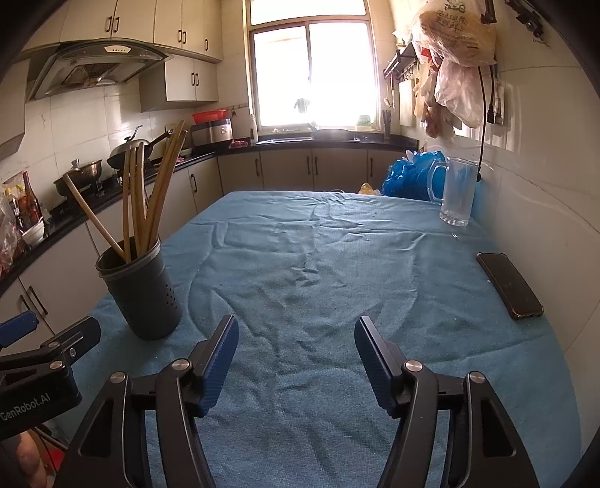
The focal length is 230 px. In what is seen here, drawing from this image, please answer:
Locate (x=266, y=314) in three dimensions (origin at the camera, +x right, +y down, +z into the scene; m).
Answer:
(-0.035, 0.063, 0.260)

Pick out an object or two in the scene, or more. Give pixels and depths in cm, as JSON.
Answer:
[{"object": "blue cloth", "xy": [319, 263], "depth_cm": 34.2}]

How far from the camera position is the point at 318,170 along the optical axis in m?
1.467

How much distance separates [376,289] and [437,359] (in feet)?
0.410

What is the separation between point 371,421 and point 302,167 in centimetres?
153.1

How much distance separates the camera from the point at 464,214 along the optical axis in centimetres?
42.7

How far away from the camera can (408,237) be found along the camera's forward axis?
0.394 meters

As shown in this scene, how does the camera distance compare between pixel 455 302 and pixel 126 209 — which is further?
pixel 455 302

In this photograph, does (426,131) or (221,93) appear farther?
(221,93)

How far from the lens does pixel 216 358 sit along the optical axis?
83 mm

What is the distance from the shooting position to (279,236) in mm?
418

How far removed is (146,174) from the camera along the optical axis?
104.9 centimetres

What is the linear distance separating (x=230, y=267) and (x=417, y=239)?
33.6 centimetres

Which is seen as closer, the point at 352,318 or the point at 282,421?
the point at 282,421

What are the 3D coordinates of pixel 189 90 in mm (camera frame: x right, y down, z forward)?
(-855, -1367, 1339)

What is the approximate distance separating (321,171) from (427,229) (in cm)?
117.2

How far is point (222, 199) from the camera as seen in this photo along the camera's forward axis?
61.9cm

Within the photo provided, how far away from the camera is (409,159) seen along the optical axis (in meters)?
1.062
